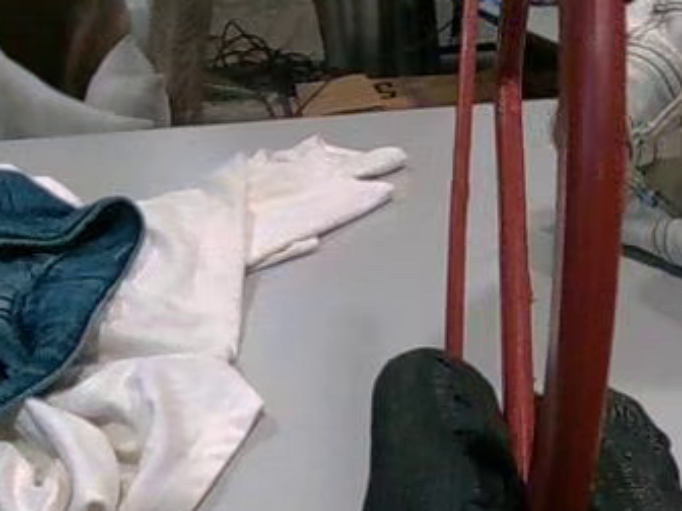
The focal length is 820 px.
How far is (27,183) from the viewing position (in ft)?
1.663

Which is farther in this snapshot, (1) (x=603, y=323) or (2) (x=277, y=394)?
(2) (x=277, y=394)

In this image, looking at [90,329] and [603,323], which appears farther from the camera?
[90,329]

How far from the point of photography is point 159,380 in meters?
0.352

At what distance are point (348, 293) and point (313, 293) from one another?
2.0cm

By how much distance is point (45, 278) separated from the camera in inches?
16.08

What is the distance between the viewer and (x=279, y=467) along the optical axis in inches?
12.98

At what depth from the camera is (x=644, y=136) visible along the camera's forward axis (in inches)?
15.06

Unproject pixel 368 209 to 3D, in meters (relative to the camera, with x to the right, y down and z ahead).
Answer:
(0.020, -0.032, 0.589)

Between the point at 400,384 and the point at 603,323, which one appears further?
the point at 400,384

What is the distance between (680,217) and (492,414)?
0.450m

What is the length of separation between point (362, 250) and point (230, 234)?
3.23 inches

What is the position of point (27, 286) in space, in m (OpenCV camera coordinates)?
(-0.142, 0.016, 0.395)

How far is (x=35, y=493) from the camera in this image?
0.279 metres

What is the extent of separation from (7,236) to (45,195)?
0.077 m

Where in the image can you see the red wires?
[581, 260]

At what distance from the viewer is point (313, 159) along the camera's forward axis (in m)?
0.677

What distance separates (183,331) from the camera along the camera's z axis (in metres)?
0.416
